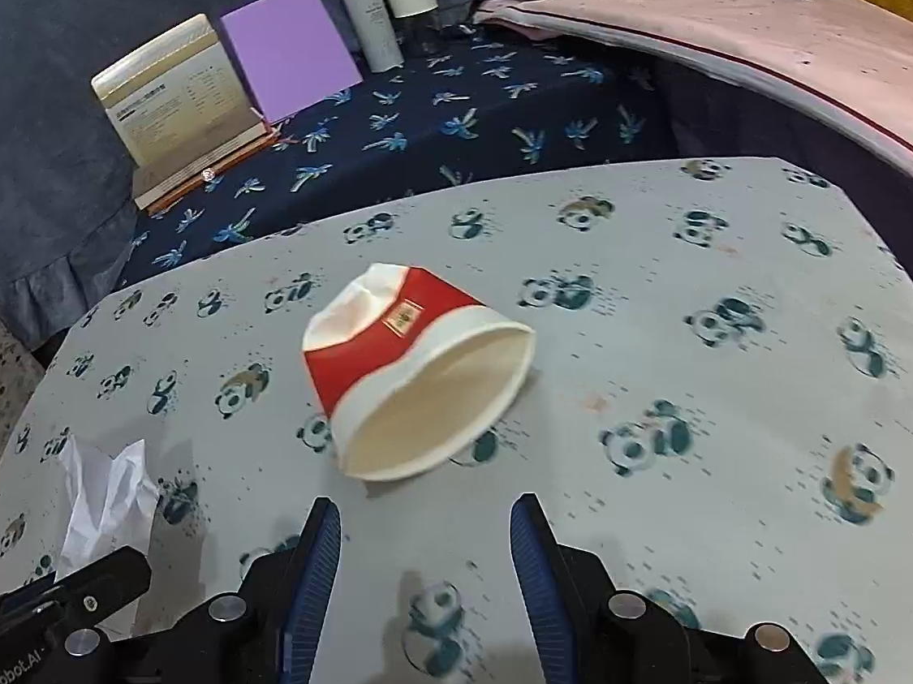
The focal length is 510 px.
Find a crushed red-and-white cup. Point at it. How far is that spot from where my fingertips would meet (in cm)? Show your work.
Where the fingertips would meet: at (429, 527), depth ~ 12.9 cm
Crushed red-and-white cup: at (414, 367), depth ~ 17.1 cm
Forward = object depth - fingertip depth = 17.1 - 12.9 = 4.2 cm
Right of the fingertips ~ -0.5 cm
Down from the fingertips ~ -4.3 cm
Total distance = sqrt(forward**2 + right**2 + down**2) = sqrt(4.2**2 + (-0.5)**2 + (-4.3)**2) = 6.0 cm
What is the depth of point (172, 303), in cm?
36.0
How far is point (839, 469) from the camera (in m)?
0.14
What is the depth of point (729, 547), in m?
0.14
